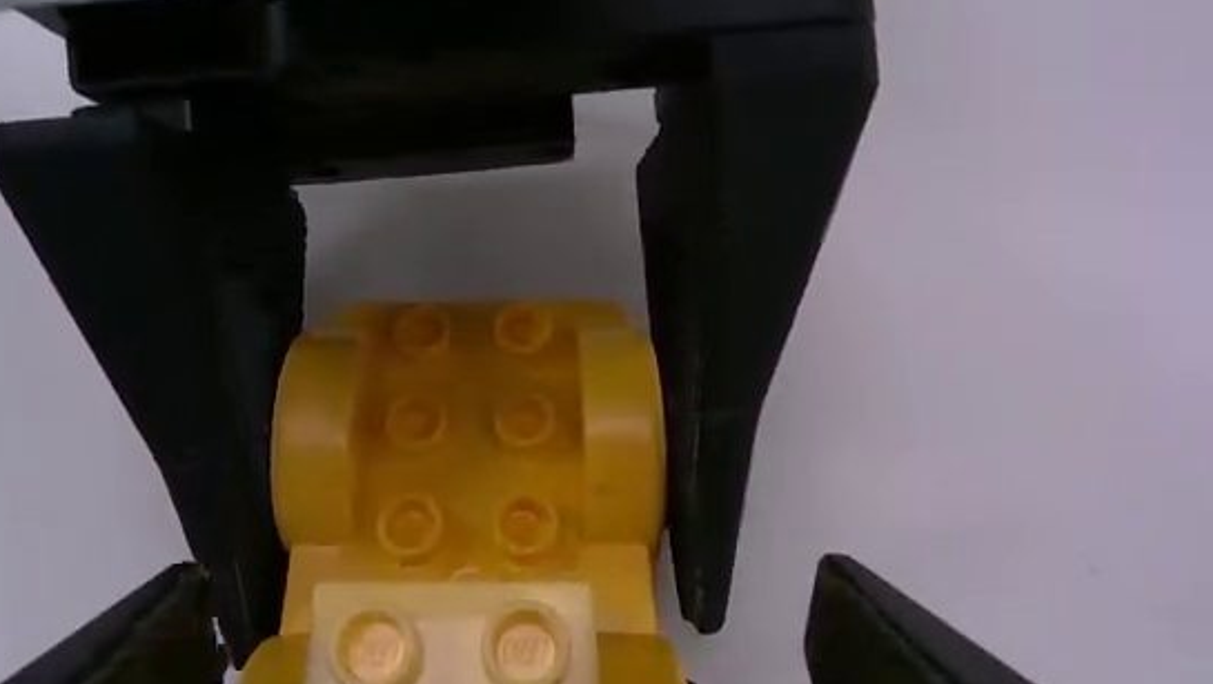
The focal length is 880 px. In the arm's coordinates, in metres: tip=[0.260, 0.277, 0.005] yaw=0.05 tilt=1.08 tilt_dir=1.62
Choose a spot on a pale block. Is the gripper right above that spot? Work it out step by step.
Pale block: pixel (452, 676)
Where the gripper would land: (512, 622)
Offset right in the picture: about -0.006 m
Offset up in the picture: about -0.005 m
Picture right, in the arm's axes = (cos(yaw), sin(yaw)) = (cos(0.05), sin(0.05)) = (0.999, 0.050)
Picture up, in the arm's axes = (-sin(yaw), cos(yaw)) = (-0.050, 0.999)
Move = offset right * picture right + offset up * picture up = -0.006 * (0.999, 0.050) + (-0.005) * (-0.050, 0.999) = (-0.006, -0.005) m
Goal = tip + move = (0.260, 0.277) + (-0.006, -0.005) = (0.254, 0.272) m
Length of the move = sqrt((-0.006)^2 + (-0.005)^2) = 0.008 m
Lined up (within 0.02 m)? 0.008 < 0.02, so yes
